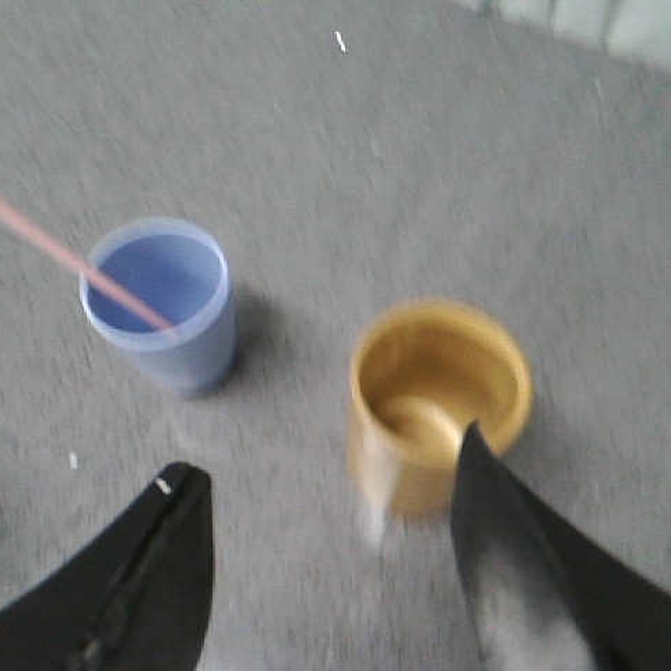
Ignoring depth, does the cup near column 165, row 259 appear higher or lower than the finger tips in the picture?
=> higher
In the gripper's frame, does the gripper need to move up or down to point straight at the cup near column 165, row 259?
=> down
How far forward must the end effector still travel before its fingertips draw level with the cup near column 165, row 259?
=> approx. 0.294 meters
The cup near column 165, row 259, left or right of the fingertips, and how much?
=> left 0.093 meters
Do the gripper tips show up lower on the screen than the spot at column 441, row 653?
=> no
